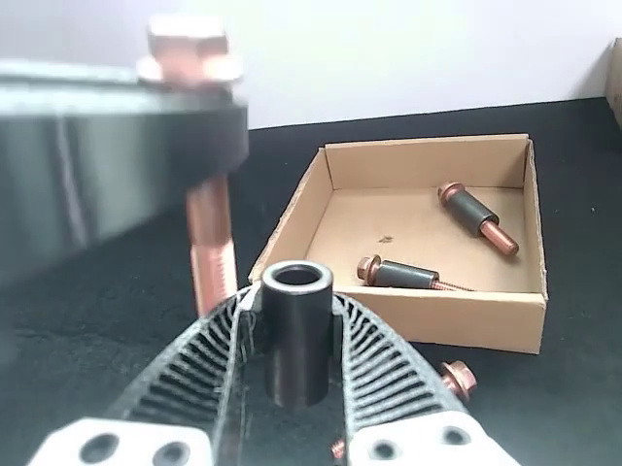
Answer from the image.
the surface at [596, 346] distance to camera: 23.4 centimetres
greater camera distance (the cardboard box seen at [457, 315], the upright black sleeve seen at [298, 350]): the cardboard box
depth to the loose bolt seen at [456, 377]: 22.7 centimetres
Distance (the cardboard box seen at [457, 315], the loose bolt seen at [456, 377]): 3.1 centimetres
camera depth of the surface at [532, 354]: 24.0 centimetres
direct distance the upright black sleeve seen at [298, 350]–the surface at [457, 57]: 41.6 centimetres
